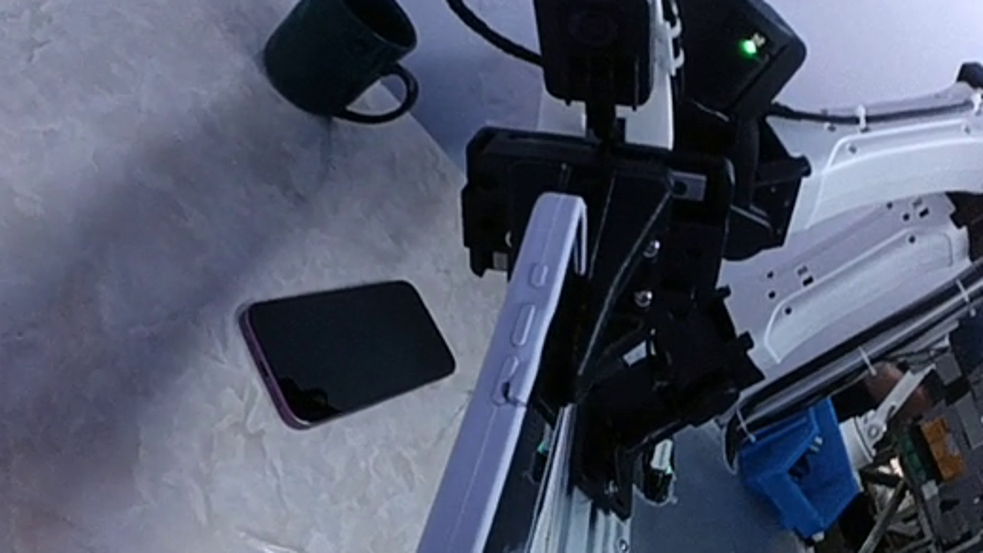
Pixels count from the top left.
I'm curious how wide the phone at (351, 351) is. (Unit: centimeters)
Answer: About 7.2 cm.
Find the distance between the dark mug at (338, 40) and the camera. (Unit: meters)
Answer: Around 0.439 m.
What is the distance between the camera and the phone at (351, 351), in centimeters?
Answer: 37.2 cm, roughly.
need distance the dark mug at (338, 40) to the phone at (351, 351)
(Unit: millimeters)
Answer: That's roughly 219 mm.
